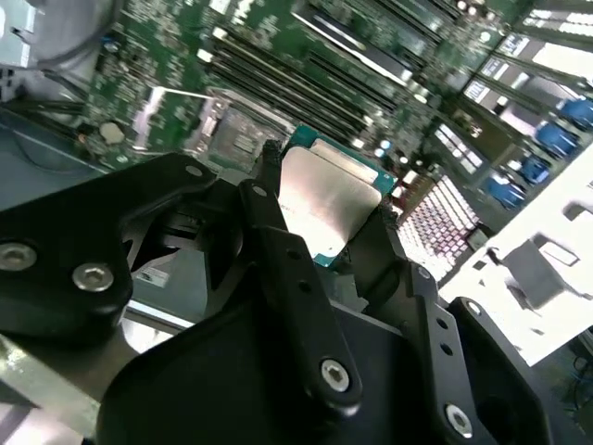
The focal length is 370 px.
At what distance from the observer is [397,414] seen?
0.222ft

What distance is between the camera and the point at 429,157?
342mm

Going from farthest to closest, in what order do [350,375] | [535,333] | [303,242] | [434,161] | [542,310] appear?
[535,333] → [434,161] → [542,310] → [303,242] → [350,375]

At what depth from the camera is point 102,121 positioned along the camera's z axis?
33.9 centimetres

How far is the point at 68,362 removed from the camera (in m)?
0.058

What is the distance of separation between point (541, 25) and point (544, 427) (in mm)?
294

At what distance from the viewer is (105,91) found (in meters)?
0.324

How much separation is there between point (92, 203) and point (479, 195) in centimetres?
24.6

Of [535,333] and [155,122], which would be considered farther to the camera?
[535,333]

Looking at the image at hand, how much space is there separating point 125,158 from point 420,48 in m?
0.287

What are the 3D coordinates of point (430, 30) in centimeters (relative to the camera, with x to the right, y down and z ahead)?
(11.0, -15.5, 29.6)

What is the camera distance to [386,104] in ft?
1.071

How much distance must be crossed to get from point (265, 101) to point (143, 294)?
0.624 feet

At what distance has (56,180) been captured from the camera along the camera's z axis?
1.039 ft

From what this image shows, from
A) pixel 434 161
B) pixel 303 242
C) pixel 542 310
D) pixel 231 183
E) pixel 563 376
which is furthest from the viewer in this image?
pixel 563 376

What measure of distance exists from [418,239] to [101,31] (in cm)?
30.3

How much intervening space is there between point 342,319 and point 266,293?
19 millimetres

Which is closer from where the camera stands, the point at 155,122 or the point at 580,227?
the point at 155,122

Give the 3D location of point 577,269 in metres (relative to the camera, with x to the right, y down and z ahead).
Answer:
(0.352, 0.060, 0.452)

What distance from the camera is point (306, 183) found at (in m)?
0.142

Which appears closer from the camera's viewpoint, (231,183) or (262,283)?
(262,283)

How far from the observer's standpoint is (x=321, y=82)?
0.317 meters

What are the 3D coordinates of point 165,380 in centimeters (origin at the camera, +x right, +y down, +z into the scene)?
(-2.0, 2.5, 5.7)
